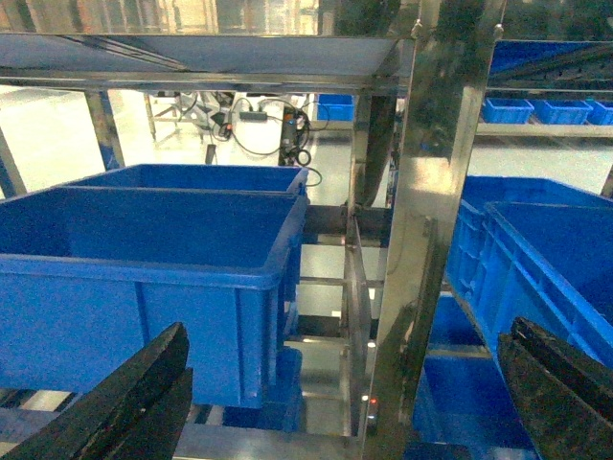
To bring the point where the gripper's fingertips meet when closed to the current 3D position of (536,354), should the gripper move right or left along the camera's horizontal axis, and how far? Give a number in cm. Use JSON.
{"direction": "right", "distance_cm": 4.2}

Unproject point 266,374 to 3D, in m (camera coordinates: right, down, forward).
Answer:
(-0.052, 0.144, 0.418)

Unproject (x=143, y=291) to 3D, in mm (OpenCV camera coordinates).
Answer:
(-164, 49, 369)

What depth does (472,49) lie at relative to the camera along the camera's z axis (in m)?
0.18

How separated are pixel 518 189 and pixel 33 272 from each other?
104.3cm

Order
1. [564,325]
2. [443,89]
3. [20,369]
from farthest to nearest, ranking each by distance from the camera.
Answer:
[20,369] > [564,325] > [443,89]

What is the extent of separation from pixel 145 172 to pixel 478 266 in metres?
0.82

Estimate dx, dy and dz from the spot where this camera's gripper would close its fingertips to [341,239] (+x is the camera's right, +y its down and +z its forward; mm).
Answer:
(61, -26, 928)

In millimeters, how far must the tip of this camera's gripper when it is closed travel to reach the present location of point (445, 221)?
136

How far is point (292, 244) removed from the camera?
18.52 inches

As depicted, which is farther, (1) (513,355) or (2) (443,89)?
(2) (443,89)

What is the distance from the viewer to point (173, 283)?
0.35m

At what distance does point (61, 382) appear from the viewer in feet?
1.42

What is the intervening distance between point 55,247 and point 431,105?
0.71 meters

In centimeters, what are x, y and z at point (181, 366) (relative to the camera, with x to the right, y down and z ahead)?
(-3.3, 3.1, 9.5)

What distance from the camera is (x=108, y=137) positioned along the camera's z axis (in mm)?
1028

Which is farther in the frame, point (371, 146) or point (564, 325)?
point (371, 146)

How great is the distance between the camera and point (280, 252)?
0.41 meters

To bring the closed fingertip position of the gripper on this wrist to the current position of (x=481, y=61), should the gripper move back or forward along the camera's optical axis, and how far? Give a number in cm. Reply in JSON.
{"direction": "forward", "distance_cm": 7.3}

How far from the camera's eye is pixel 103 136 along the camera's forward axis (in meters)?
1.03

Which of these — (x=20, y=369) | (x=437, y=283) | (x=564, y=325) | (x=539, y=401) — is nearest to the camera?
(x=539, y=401)

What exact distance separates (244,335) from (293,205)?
0.29 meters

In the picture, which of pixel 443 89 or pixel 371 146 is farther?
pixel 371 146

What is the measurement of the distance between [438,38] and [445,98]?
0.102 ft

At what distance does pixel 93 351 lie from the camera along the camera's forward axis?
0.41 m

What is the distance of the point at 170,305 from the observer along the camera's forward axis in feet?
1.23

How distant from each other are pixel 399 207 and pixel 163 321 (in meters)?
0.28
